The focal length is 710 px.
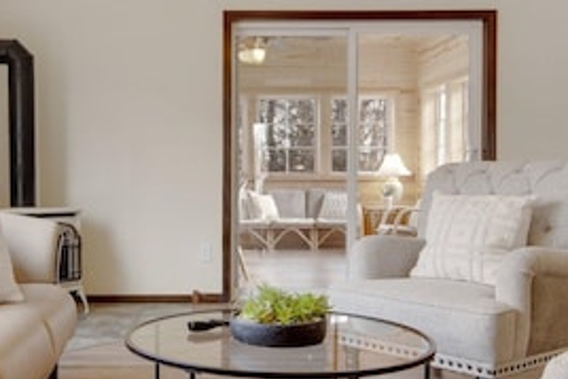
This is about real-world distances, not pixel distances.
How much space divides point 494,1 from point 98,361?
368 centimetres

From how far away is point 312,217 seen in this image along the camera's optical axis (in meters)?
5.54

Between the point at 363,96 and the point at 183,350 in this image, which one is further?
the point at 363,96

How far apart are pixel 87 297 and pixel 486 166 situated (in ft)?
9.31

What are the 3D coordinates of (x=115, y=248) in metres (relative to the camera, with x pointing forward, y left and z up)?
(4.92, 1.19, -0.42)

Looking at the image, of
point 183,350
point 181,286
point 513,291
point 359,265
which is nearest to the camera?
point 183,350

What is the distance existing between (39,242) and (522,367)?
1.94m

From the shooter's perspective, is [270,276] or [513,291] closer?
[513,291]

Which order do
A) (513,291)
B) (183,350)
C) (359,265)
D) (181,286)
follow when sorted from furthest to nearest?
1. (181,286)
2. (359,265)
3. (513,291)
4. (183,350)

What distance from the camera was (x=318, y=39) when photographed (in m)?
5.24

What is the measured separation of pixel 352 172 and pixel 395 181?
0.36m

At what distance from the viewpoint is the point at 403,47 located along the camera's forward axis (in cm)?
530

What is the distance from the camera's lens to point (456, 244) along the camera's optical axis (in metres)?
3.15

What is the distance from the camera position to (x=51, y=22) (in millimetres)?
4807

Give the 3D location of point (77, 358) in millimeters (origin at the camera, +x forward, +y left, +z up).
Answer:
(3478, 1039, -852)

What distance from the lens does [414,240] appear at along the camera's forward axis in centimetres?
340

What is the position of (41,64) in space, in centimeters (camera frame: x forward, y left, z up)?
(480, 170, 88)

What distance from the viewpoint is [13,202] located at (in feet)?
14.3

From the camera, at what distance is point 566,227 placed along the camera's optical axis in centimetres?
314

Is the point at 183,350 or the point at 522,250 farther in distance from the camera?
the point at 522,250

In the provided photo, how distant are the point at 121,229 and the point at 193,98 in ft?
3.46

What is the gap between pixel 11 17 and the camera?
15.7 ft

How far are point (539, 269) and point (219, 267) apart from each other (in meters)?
2.64
